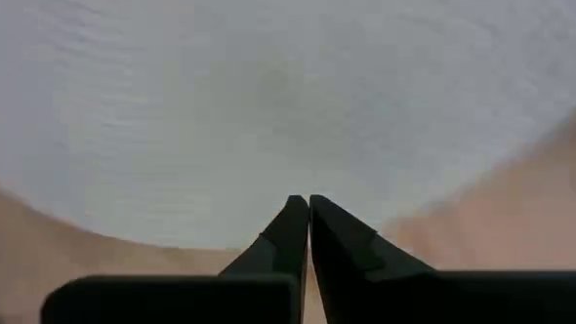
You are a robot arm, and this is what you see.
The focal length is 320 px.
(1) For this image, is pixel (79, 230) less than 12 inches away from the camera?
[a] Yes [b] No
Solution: a
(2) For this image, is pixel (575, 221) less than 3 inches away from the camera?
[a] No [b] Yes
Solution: a
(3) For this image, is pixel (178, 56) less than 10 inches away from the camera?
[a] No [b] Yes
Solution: b
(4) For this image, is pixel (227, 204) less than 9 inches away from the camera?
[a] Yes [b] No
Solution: a
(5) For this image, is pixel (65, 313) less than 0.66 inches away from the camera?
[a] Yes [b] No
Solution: b
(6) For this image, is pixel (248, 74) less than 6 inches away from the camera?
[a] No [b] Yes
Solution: b
